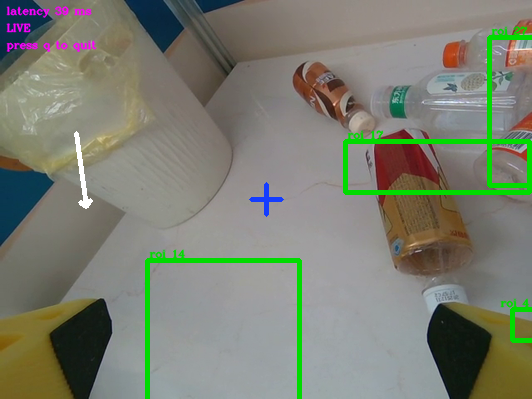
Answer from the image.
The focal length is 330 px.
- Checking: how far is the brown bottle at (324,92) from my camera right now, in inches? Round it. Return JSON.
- {"result_in": 19}
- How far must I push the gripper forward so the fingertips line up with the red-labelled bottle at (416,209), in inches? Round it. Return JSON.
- {"result_in": 7}
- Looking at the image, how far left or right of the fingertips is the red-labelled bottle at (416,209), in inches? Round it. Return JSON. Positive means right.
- {"right_in": 5}
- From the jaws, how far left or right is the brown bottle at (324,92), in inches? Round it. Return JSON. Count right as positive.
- {"right_in": 3}
